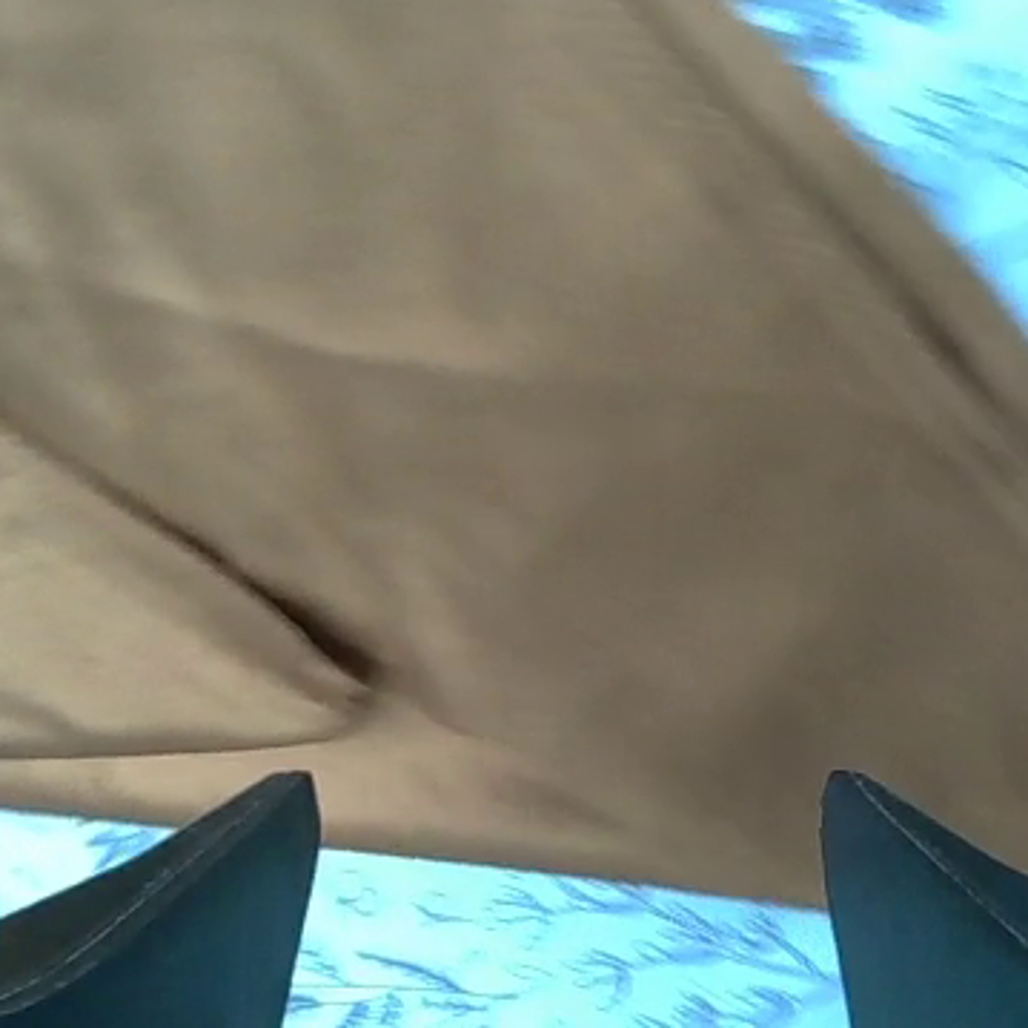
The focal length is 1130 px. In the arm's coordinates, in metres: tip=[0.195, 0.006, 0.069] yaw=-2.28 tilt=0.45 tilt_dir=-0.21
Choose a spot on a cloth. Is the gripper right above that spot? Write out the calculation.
Cloth: pixel (81, 273)
Going straight down, the gripper lands at: (648, 610)
Error right in the picture ≈ -0.101 m
Error up in the picture ≈ 0.056 m
Picture right, in the arm's axes = (cos(yaw), sin(yaw)) = (cos(-2.28), sin(-2.28)) = (-0.651, -0.759)
Picture up, in the arm's axes = (-sin(yaw), cos(yaw)) = (0.759, -0.651)
Move = error right * picture right + error up * picture up = -0.101 * (-0.651, -0.759) + 0.056 * (0.759, -0.651) = (0.108, 0.040) m
Target = tip + move = (0.195, 0.006) + (0.108, 0.040) = (0.303, 0.046) m
Distance to move = sqrt(0.108^2 + 0.040^2) = 0.115 m
Lined up (within 0.02 m)? 0.115 >= 0.02, so no
